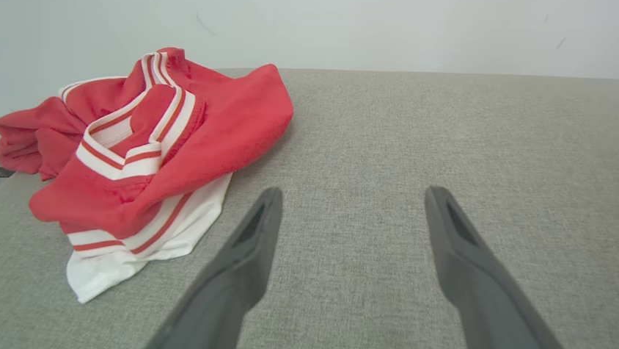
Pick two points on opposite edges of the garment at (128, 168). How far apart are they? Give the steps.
True span ≈ 19.2 cm
Endpoints: (33, 214), (287, 93)
Apparent span = √((287 − 33)² + (214 − 93)²) = 281 px
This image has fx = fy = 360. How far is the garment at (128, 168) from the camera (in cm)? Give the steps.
Depth = focal length × true span / apparent span = 360 × 19.2 / 281 = 24.6 cm
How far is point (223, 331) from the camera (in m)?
0.070
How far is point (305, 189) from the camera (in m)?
0.250
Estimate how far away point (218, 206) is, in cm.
23.5
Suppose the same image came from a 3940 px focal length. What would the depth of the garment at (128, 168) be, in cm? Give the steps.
Depth = focal length × true span / apparent span = 3940 × 19.2 / 281 = 269.2 cm
